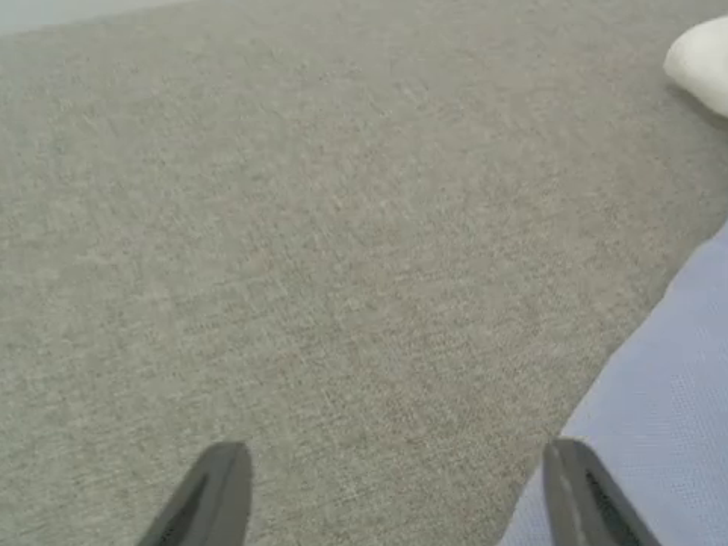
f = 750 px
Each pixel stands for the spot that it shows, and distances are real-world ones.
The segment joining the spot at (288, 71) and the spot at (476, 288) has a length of 13.5 cm.
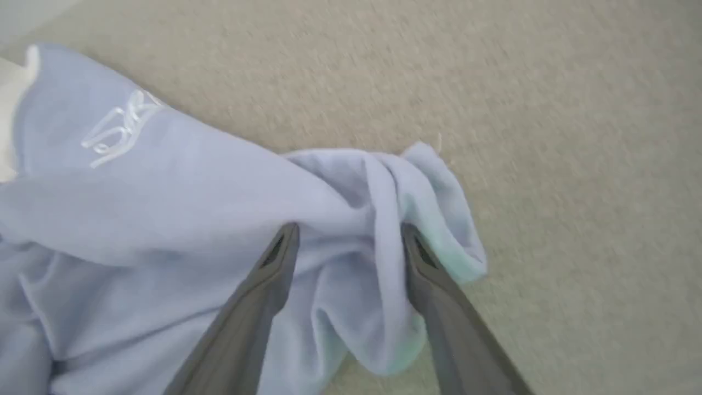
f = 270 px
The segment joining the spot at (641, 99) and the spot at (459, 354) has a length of 15.4 cm.
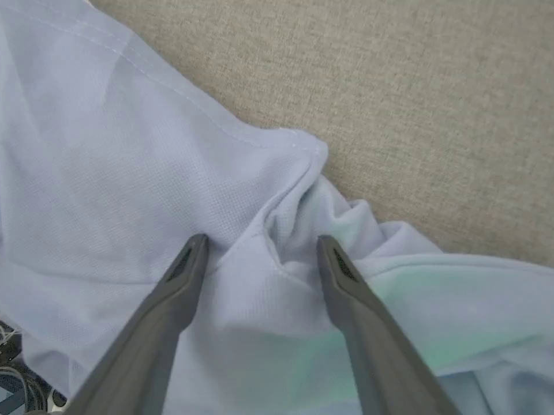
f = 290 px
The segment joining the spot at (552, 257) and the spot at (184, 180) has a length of 15.9 cm.
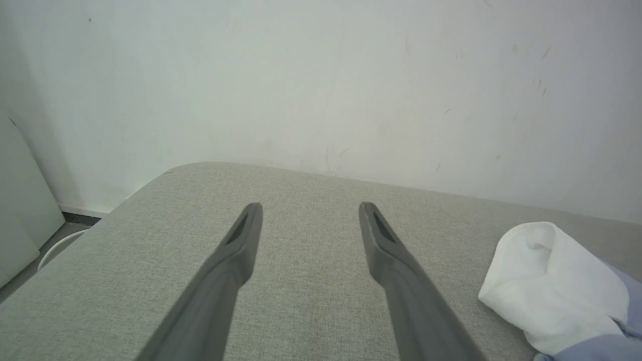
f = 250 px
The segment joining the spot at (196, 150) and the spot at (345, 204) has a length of 44.2 cm.
